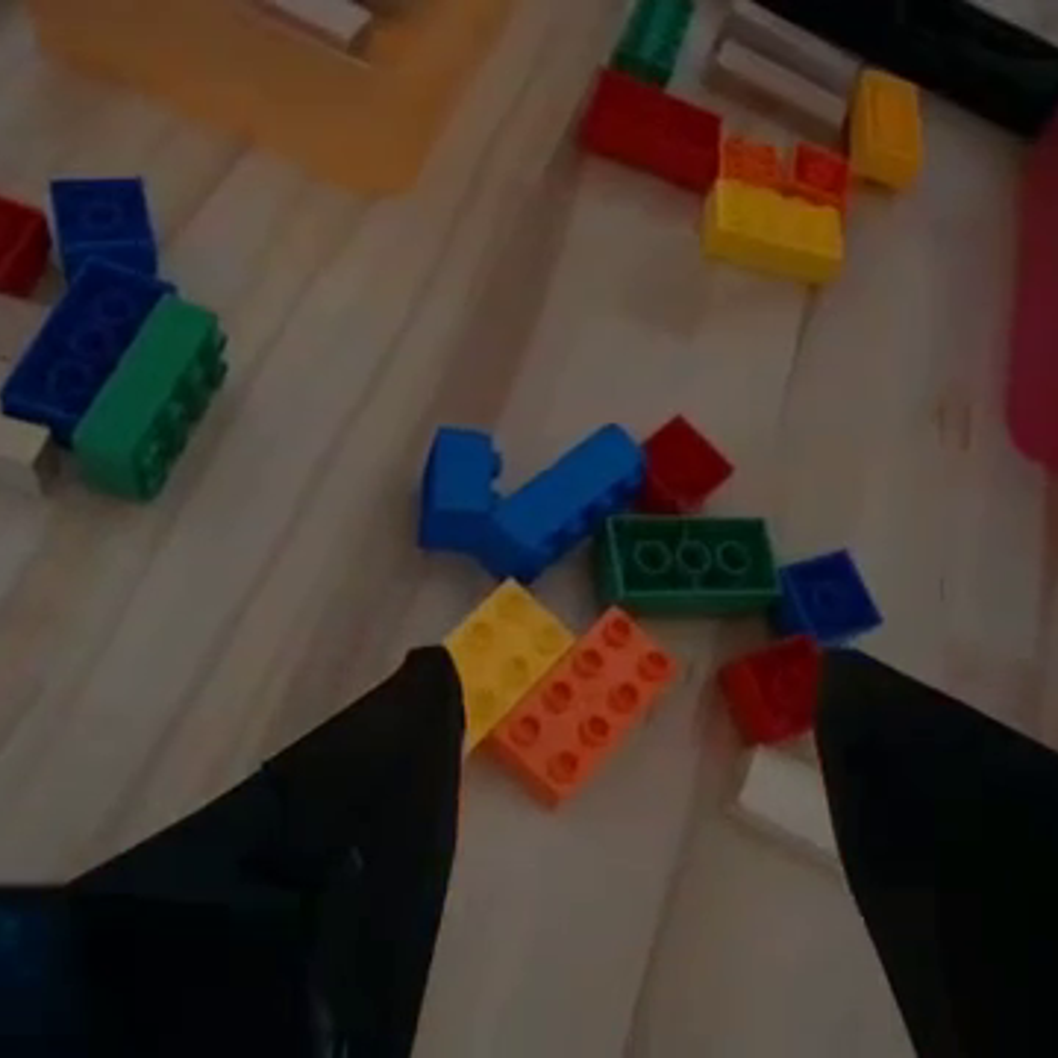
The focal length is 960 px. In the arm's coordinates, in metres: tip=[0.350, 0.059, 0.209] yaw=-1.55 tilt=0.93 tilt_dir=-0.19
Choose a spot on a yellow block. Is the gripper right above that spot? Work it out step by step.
Yellow block: at (509, 642)
Going straight down, the gripper lands at: (408, 959)
Offset right in the image: about 0.022 m
Offset up in the image: about 0.095 m
Image right, in the arm's axes = (cos(yaw), sin(yaw)) = (cos(-1.55), sin(-1.55)) = (0.021, -1.000)
Image up, in the arm's axes = (-sin(yaw), cos(yaw)) = (1.000, 0.021)
Move = offset right * image right + offset up * image up = 0.022 * (0.021, -1.000) + 0.095 * (1.000, 0.021) = (0.095, -0.020) m
Goal = tip + move = (0.350, 0.059) + (0.095, -0.020) = (0.445, 0.039) m
Length of the move = sqrt(0.095^2 + (-0.020)^2) = 0.097 m
Lined up (within 0.02 m)? 0.097 >= 0.02, so no
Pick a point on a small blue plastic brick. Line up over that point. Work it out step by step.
Small blue plastic brick: at (830, 612)
Going straight down, the gripper lands at: (408, 959)
Offset right in the image: about 0.143 m
Offset up in the image: about 0.121 m
Image right, in the arm's axes = (cos(yaw), sin(yaw)) = (cos(-1.55), sin(-1.55)) = (0.021, -1.000)
Image up, in the arm's axes = (-sin(yaw), cos(yaw)) = (1.000, 0.021)
Move = offset right * image right + offset up * image up = 0.143 * (0.021, -1.000) + 0.121 * (1.000, 0.021) = (0.124, -0.140) m
Goal = tip + move = (0.350, 0.059) + (0.124, -0.140) = (0.474, -0.081) m
Length of the move = sqrt(0.124^2 + (-0.140)^2) = 0.187 m
Lined up before the move (within 0.02 m)? 0.187 >= 0.02, so no
